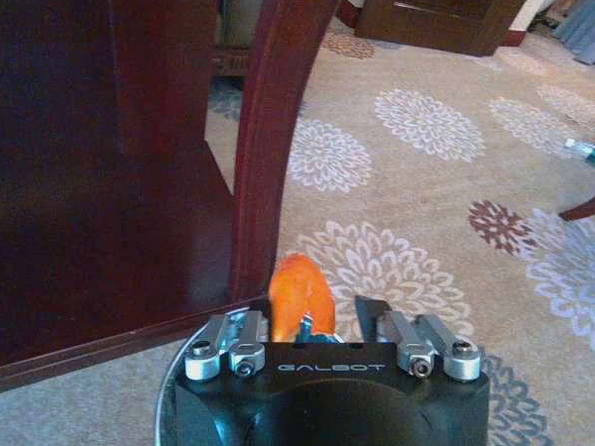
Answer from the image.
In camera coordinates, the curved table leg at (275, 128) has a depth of 18.6 inches.
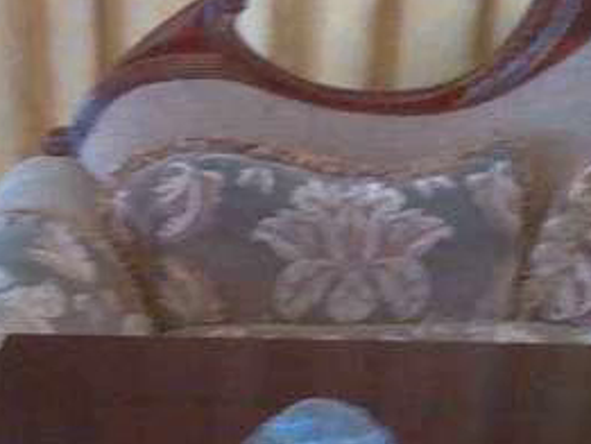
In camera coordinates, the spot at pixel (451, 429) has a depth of 17.7 inches.
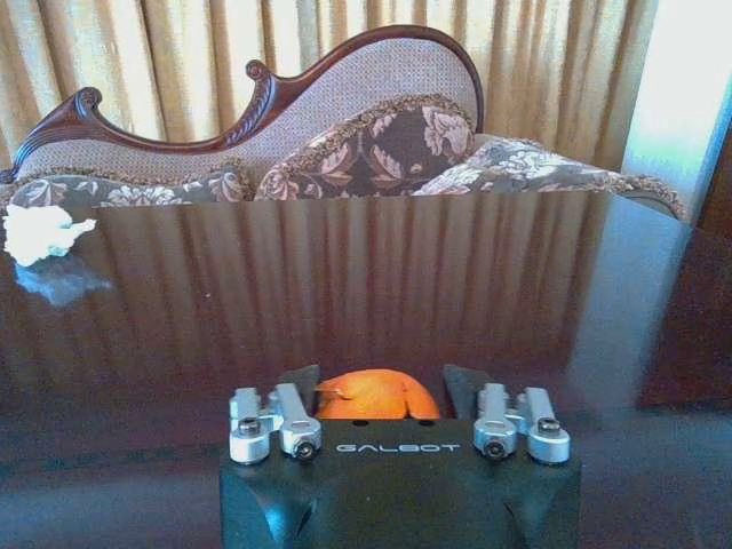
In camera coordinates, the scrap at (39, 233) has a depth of 13.9 inches.
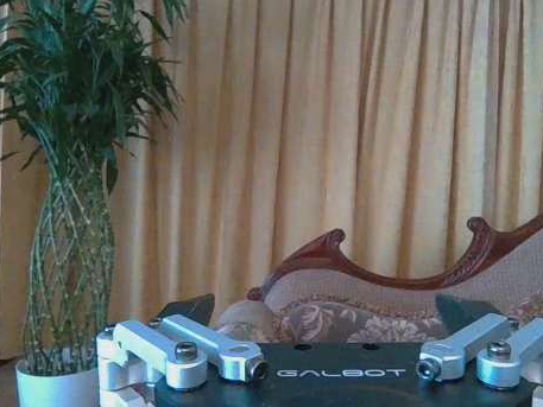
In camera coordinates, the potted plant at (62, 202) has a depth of 72.1 inches.
